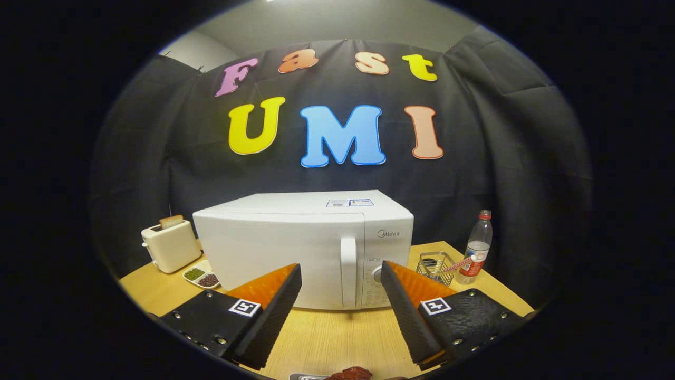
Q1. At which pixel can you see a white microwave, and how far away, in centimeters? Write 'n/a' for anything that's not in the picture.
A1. column 303, row 245, 23.5 cm

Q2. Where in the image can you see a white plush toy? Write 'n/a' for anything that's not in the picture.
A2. n/a

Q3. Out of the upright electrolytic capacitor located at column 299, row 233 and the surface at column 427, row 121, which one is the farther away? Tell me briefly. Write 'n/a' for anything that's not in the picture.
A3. n/a

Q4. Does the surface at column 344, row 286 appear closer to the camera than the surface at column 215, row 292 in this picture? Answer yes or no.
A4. No

